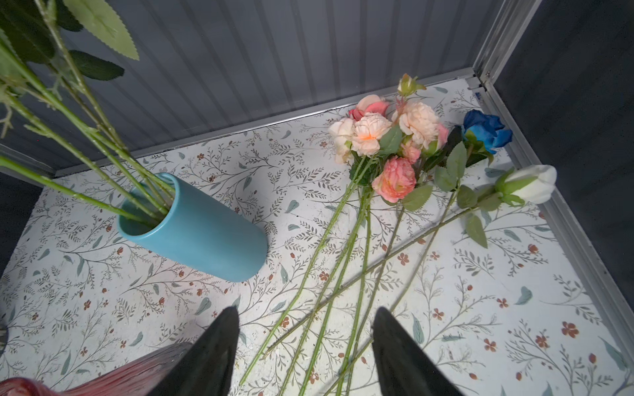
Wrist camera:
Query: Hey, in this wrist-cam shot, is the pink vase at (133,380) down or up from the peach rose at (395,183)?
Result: down
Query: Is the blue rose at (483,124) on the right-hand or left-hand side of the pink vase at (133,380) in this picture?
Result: right
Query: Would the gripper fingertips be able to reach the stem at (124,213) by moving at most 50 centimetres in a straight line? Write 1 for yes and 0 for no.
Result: 1
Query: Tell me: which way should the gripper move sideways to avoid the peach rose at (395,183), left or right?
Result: left
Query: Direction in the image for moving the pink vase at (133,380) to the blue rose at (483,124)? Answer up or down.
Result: up
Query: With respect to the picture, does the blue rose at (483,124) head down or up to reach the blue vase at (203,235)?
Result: down
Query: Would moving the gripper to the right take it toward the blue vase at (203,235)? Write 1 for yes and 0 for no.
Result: 0
